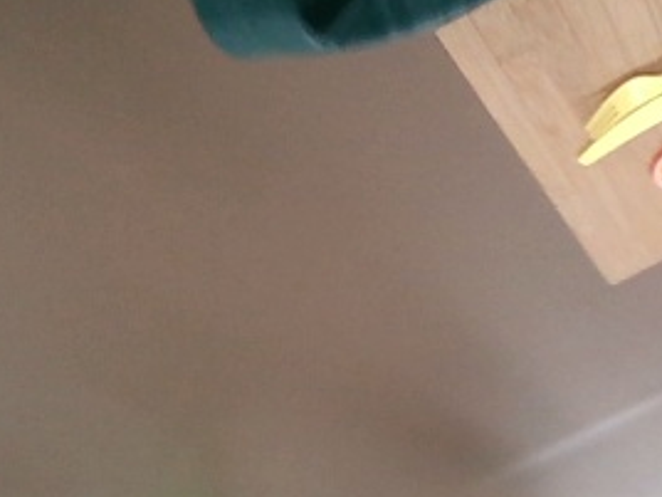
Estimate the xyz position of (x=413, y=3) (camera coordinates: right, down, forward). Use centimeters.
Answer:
(1.7, -4.8, 19.1)

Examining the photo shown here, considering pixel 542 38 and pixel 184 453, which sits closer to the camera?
pixel 542 38

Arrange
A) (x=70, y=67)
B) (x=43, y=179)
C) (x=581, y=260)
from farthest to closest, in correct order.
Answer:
(x=581, y=260) → (x=43, y=179) → (x=70, y=67)

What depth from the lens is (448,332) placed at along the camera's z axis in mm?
787

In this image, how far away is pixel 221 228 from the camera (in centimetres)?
63.5

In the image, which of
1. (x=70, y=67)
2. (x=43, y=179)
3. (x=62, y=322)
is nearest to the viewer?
(x=70, y=67)

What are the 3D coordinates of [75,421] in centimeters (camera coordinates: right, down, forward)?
(-19.4, 13.5, 77.6)

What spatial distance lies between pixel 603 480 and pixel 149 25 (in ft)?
2.768

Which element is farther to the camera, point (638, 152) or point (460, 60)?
point (638, 152)

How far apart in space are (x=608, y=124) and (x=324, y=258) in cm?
21.6

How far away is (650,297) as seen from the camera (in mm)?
812

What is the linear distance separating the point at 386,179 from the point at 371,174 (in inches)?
0.45

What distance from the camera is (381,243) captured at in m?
0.678

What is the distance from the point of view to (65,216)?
59.9 cm

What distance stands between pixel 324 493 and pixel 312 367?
0.242m

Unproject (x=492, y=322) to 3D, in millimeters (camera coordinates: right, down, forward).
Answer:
(135, 62, 787)

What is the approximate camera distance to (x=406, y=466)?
96.5 centimetres

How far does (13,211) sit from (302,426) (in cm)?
35.7

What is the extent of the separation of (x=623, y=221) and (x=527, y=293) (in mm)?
108

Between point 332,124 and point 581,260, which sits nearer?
point 332,124

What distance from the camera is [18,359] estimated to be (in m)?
0.699

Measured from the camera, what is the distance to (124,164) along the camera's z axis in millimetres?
575

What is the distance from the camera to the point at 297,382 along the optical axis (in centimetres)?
79.8
